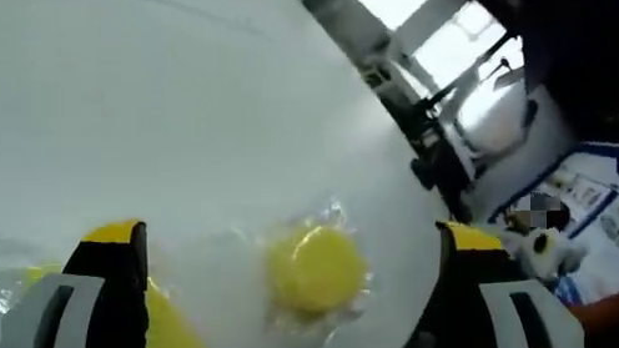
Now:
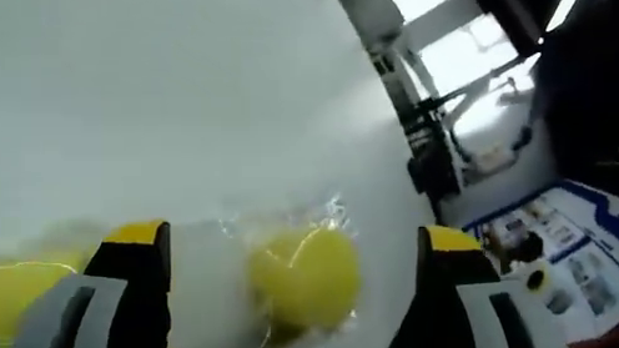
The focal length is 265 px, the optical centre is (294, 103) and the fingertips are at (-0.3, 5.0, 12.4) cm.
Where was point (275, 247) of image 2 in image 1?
[279, 247]
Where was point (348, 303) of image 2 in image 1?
[356, 290]
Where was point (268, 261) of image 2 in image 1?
[275, 259]
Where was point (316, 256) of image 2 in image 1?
[316, 251]
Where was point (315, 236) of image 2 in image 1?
[314, 234]
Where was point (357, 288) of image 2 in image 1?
[363, 276]
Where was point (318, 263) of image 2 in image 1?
[320, 257]
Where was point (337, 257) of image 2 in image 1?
[337, 250]
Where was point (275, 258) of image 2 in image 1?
[280, 256]
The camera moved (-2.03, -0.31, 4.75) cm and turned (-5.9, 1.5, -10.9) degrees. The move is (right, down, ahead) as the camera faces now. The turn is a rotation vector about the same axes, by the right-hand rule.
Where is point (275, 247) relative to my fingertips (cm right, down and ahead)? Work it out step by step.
Match in image 1: (279, 247)
Lens distortion: large, but it has little effect on this depth
Corrected for the turn = (279, 247) rotated by (5.9, -1.5, 10.9) degrees = (250, 208)
Disparity in y = 208 − 247 = -39 px
Pixels from centre = 208 − 103 = 105 px
Depth = (focal length × move down − pixels from centre × move ahead) / disparity = (265 × (-0.31) − 105 × 4.75) / (-39) = (-82.15 − 498.75) / (-39) = -580.9 / (-39) = 14.9 cm
Right of the camera ≈ -1.2 cm
Down from the camera ≈ 9.1 cm
From the fingertips = (right, down, depth) − fingertips = (-1.2, 9.1, 14.9) − (-0.3, 5.0, 12.4) = (-0.9, 4.1, 2.5) cm
Between the fingers? no
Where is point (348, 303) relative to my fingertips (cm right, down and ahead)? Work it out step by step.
Match in image 1: (356, 290)
Lens distortion: too large to triangulate
Depth by eye ≈ 14.4 cm
Right of the camera ≈ 3.8 cm
Down from the camera ≈ 14.1 cm
From the fingertips = (right, down, depth) − fingertips = (3.8, 14.1, 14.4) − (-0.3, 5.0, 12.4) = (4.1, 9.1, 2.0) cm
Between the fingers? no
